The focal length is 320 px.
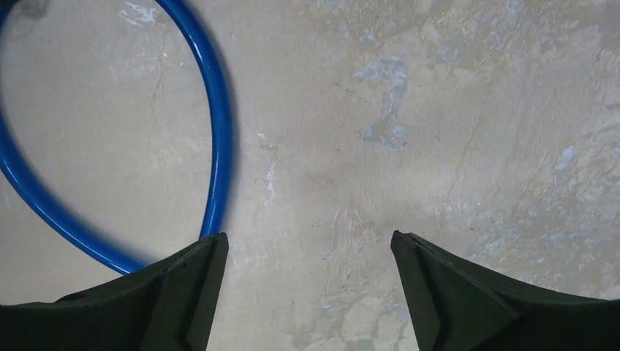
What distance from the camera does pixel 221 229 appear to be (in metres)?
0.228

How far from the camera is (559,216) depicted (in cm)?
20.5

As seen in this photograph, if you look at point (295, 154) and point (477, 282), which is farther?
point (295, 154)

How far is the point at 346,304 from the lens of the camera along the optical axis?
23.2 cm

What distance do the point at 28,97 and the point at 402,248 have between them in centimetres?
26.6

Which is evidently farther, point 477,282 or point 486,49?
point 486,49

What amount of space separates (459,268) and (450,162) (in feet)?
0.393

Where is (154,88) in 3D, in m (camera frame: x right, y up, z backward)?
(-0.107, 0.060, -0.209)

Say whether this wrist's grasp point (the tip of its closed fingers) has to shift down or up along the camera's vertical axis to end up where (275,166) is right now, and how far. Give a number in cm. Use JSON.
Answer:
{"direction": "up", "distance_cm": 4.4}

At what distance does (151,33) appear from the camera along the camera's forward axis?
0.661ft

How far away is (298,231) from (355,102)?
0.096m

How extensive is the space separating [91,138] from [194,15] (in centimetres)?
11.4

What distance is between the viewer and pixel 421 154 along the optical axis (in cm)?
20.4

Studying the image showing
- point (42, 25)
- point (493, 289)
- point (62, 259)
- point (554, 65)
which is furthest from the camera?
point (62, 259)

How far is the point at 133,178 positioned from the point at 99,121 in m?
0.044

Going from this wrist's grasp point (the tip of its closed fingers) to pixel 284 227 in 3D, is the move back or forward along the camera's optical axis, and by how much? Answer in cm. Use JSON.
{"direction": "forward", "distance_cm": 7.7}

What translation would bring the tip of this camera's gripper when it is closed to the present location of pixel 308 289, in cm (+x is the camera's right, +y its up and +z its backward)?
(-0.2, -4.5, -8.6)

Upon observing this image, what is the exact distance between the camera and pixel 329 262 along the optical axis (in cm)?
22.6

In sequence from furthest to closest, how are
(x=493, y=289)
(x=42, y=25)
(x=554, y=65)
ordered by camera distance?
(x=42, y=25) → (x=554, y=65) → (x=493, y=289)

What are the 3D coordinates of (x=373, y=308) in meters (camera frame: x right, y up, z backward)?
(0.042, -0.095, -0.231)

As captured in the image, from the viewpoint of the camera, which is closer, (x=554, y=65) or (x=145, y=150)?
(x=554, y=65)

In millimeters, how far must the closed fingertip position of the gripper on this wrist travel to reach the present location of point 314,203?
74

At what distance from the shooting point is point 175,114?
0.212 meters

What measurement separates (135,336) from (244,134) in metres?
0.153

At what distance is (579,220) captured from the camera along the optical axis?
205mm

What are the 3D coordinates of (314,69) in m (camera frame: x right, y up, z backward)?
(0.000, 0.068, -0.198)

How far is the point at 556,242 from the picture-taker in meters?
0.209
